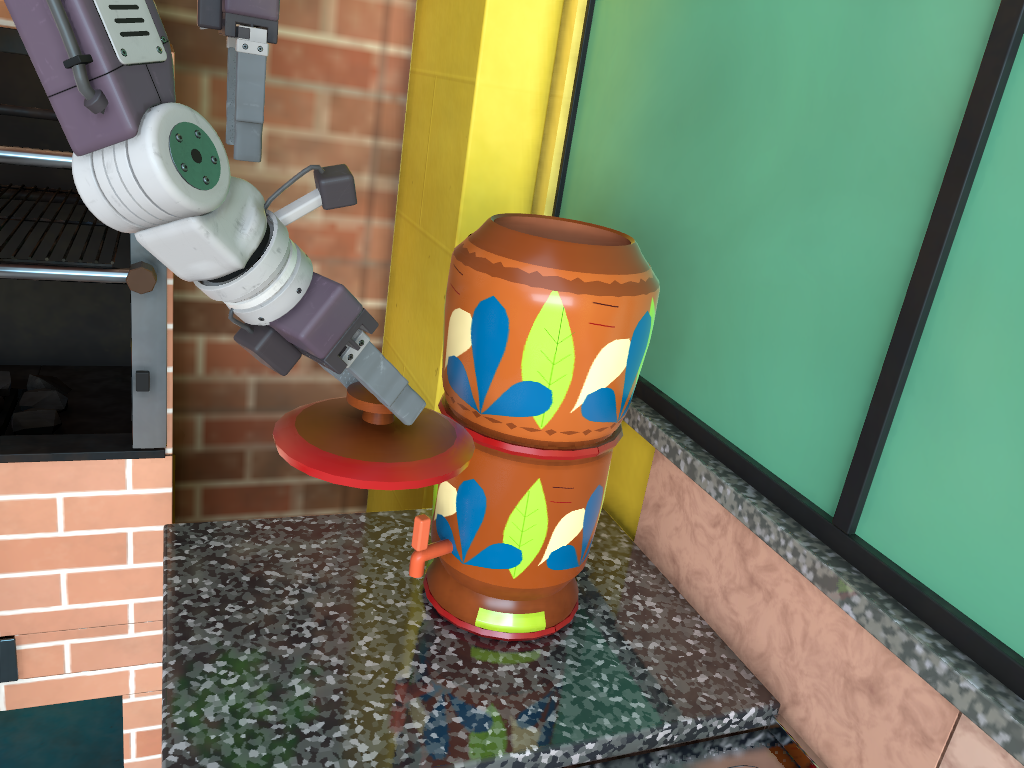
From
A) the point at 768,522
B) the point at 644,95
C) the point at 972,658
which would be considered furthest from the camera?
the point at 644,95

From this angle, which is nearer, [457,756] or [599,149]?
[457,756]

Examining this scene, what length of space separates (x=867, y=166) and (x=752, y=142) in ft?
0.616

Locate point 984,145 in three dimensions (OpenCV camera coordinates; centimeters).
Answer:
(40.2, -20.3, 69.4)

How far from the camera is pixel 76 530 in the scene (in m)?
1.220

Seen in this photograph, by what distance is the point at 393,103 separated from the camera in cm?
176.3

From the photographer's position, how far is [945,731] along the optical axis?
0.694m

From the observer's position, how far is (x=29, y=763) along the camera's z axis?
174.7 centimetres

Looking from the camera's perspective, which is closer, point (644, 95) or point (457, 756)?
point (457, 756)

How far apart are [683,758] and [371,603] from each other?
373mm

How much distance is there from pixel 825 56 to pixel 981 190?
0.256 metres

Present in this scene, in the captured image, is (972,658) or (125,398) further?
(125,398)

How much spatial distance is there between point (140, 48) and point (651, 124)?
0.851 metres

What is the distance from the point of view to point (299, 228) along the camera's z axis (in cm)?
179.0

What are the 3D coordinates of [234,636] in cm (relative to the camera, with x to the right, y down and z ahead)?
(-28.8, 26.2, 84.8)

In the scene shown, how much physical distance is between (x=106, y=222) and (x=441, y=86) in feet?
3.836

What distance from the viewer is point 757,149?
3.170 feet

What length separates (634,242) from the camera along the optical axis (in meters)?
0.822

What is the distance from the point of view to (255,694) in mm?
777

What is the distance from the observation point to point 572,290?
0.750 meters

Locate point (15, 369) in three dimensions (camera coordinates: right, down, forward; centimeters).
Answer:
(-97.6, -2.9, 160.5)

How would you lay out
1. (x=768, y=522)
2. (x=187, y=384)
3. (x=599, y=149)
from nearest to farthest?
(x=768, y=522) → (x=599, y=149) → (x=187, y=384)

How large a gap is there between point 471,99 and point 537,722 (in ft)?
3.333
